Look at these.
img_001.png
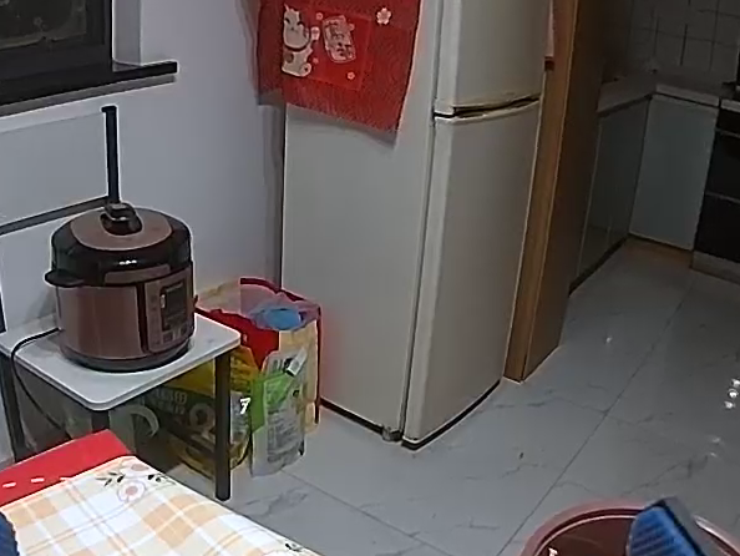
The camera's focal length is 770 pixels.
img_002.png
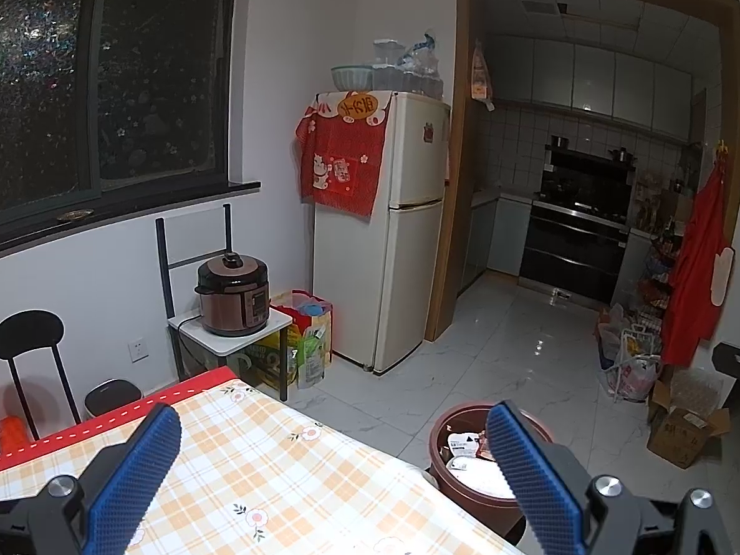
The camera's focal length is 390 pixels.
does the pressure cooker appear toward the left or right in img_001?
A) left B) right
A) left

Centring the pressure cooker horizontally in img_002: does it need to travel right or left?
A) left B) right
B) right

